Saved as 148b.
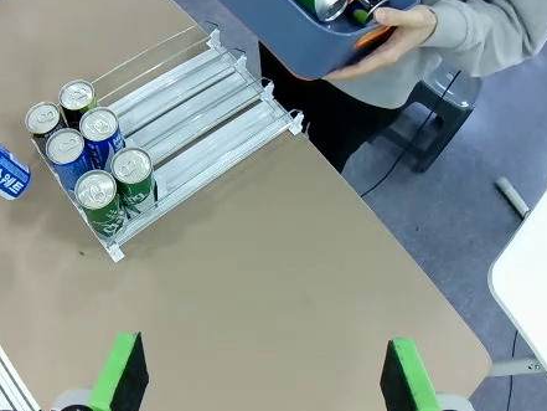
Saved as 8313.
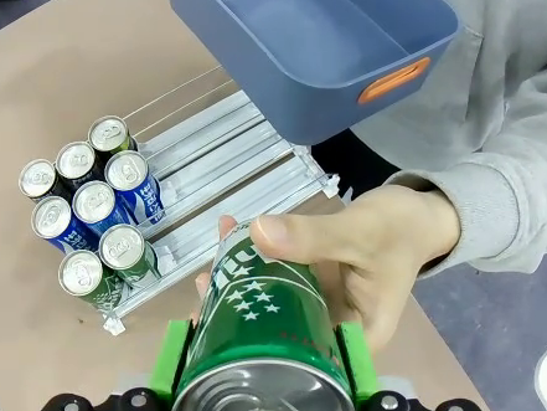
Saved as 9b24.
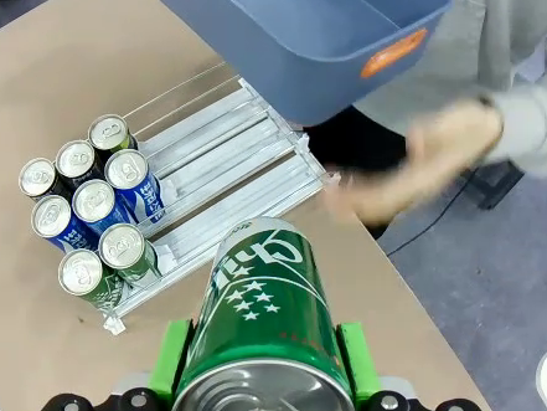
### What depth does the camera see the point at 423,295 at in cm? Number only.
151.1

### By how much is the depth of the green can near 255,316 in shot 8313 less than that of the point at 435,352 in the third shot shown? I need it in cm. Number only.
46.1

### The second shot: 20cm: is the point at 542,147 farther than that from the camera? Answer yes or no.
Yes

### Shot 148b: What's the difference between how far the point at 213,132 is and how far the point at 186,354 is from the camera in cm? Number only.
13.2

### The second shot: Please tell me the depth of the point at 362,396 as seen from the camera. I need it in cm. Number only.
10.7

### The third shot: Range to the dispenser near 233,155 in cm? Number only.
66.1

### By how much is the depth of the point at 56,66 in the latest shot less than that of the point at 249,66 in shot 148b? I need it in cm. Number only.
116.0

